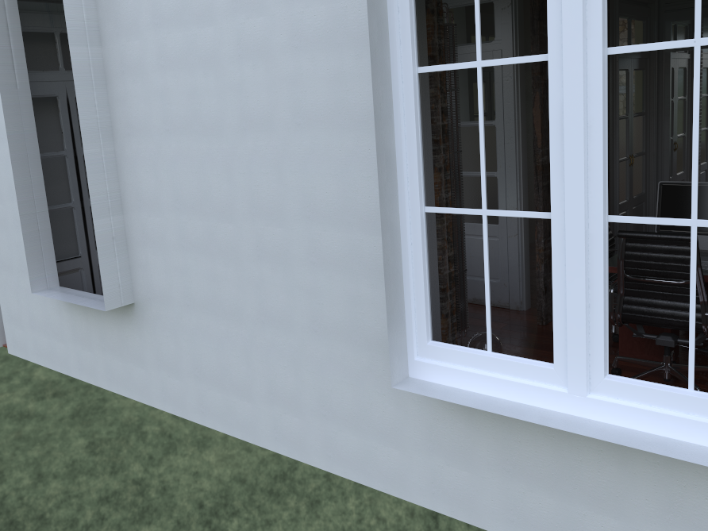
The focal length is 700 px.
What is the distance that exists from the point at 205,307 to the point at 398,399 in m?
1.36

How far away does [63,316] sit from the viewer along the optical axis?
17.0ft

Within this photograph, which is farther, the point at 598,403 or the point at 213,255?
the point at 213,255

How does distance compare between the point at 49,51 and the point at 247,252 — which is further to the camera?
the point at 49,51

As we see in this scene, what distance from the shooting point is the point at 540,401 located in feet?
8.65

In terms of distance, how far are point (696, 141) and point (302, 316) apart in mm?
2035

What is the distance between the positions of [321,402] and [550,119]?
1.91 metres

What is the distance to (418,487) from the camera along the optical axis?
3306mm

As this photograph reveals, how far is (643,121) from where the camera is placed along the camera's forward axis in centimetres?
726

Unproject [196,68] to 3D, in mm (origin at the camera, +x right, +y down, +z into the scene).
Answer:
(-830, -1036, 3655)

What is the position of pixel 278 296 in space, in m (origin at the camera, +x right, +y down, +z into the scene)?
(-0.39, 0.16, 3.63)

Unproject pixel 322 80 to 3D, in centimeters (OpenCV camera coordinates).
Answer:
(-14, -83, 313)

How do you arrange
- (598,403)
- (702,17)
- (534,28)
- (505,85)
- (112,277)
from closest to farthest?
(598,403) < (112,277) < (534,28) < (505,85) < (702,17)

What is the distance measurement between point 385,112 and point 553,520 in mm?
1765

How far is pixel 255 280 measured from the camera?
12.2ft

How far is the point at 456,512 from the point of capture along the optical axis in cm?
319

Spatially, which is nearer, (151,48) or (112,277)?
(151,48)

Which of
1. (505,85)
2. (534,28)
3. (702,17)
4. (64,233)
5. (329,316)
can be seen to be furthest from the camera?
(702,17)

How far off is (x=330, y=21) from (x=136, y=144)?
65.4 inches

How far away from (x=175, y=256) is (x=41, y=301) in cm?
181

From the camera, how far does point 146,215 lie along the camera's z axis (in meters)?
4.23

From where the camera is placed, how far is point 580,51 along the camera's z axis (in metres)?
2.25

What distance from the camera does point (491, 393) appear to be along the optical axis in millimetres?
2766
